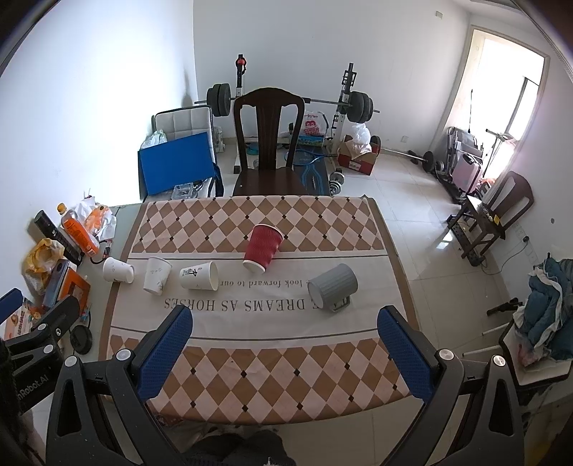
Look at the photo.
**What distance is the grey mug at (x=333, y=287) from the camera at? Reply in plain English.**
From where the picture was taken, the grey mug at (x=333, y=287) is about 502 millimetres away.

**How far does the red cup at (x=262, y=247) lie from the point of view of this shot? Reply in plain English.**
Relative to the camera, the red cup at (x=262, y=247) sits at a depth of 567 millimetres.

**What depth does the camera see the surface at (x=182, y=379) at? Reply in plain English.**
Seen from the camera, the surface at (x=182, y=379) lies at a depth of 409 millimetres.

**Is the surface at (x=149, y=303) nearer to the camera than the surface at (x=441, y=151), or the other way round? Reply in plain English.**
Between the surface at (x=149, y=303) and the surface at (x=441, y=151), the nearer to the camera turns out to be the surface at (x=149, y=303).

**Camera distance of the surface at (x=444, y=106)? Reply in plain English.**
The surface at (x=444, y=106) lies at roughly 1863 millimetres from the camera.

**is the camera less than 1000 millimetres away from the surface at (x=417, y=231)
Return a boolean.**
False

